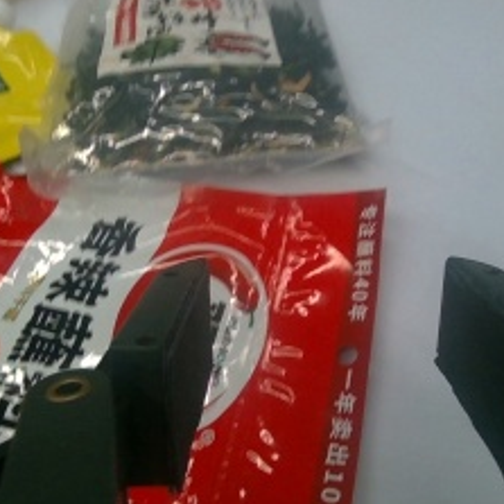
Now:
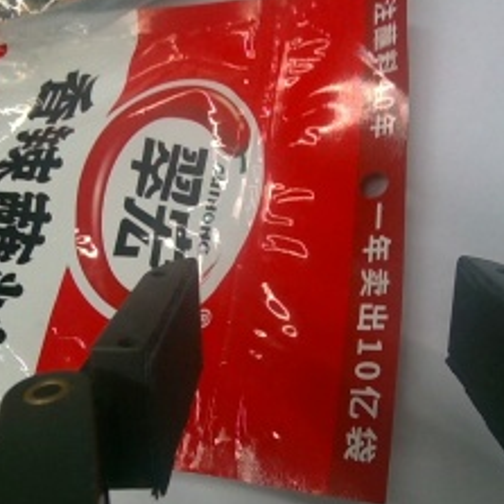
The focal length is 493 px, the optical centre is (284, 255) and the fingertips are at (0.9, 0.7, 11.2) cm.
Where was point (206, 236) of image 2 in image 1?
[218, 371]
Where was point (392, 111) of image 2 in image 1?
[365, 303]
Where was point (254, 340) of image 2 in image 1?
[248, 460]
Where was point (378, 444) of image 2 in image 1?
out of view
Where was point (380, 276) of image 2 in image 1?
[346, 424]
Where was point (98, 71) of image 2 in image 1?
[142, 221]
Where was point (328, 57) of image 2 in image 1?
[323, 253]
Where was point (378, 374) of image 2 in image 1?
[338, 498]
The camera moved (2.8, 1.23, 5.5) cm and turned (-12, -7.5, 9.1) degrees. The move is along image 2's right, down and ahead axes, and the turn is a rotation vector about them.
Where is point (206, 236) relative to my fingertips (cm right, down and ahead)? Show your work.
In image 1: (218, 371)
Lens distortion: small
With the camera's turn undone = (218, 371) rotated by (12, 7.5, -9.1) degrees = (294, 269)
Parallax in x = 294 - 206 = 88 px
Pixels from centre = 294 - 284 = 10 px
Depth = (focal length * move right - pixels from centre * move ahead) / parallax = (493 * 2.8 - 10 * 5.5) / 88 = (1380.4 - 55) / 88 = 1325.4 / 88 = 15.1 cm
Right of the camera = (x - centre x) * depth / focal length = (206 - 284) * 15.1 / 493 = -2.4 cm
Down from the camera = (y - centre y) * depth / focal length = (236 - 255) * 15.1 / 493 = -0.6 cm
From the fingertips = (right, down, depth) - fingertips = (-2.4, -0.6, 15.1) - (0.9, 0.7, 11.2) = (-3.3, -1.3, 3.9) cm
Between the fingers? no
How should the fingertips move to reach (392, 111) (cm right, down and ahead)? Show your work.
In image 1: (365, 303)
Lens distortion: small
With the camera's turn undone = (365, 303) rotated by (12, 7.5, -9.1) degrees = (432, 180)
Parallax in y = 180 - 111 = 69 px
Pixels from centre = 180 - 255 = -75 px
Depth = (focal length * move down - pixels from centre * move ahead) / parallax = (493 * 1.23 - (-75) * 5.5) / 69 = (606.39 - (-412.5)) / 69 = 1018.89 / 69 = 14.8 cm
Right of the camera = (x - centre x) * depth / focal length = (392 - 284) * 14.8 / 493 = 3.2 cm
Down from the camera = (y - centre y) * depth / focal length = (111 - 255) * 14.8 / 493 = -4.3 cm
From the fingertips = (right, down, depth) - fingertips = (3.2, -4.3, 14.8) - (0.9, 0.7, 11.2) = (2.3, -5.0, 3.6) cm
Between the fingers? no
